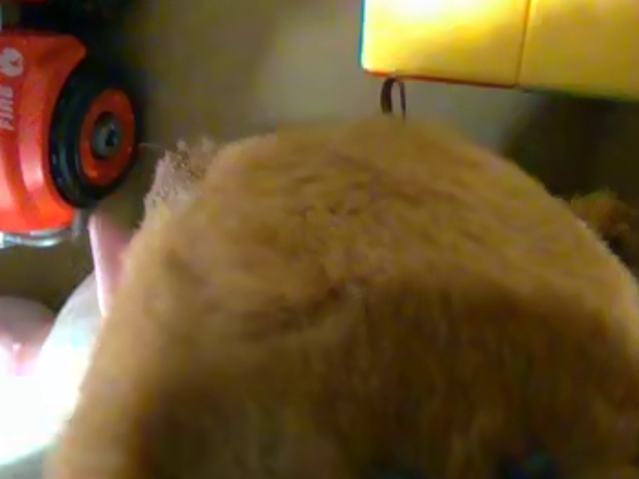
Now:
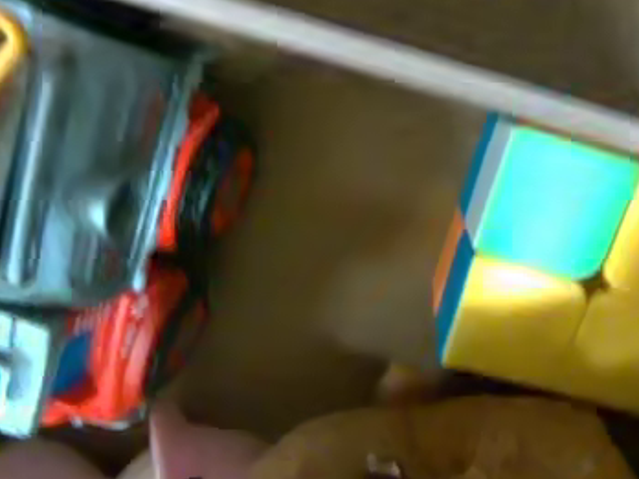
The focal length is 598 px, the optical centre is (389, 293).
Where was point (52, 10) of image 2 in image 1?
out of view
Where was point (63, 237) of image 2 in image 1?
out of view
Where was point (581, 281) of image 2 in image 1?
out of view
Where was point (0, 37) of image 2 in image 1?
out of view
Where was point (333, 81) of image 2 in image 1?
out of view
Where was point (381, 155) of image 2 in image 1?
out of view
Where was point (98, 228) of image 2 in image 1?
out of view
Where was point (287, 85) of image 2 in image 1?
out of view
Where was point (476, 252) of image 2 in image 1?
out of view
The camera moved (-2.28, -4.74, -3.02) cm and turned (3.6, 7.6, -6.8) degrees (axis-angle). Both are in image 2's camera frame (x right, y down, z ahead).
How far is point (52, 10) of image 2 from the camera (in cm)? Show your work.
Same point in image 1: out of view, so can't triangulate
Estimated depth ~ 8.7 cm
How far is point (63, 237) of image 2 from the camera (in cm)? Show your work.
Same point in image 1: out of view, so can't triangulate
Estimated depth ~ 10.3 cm
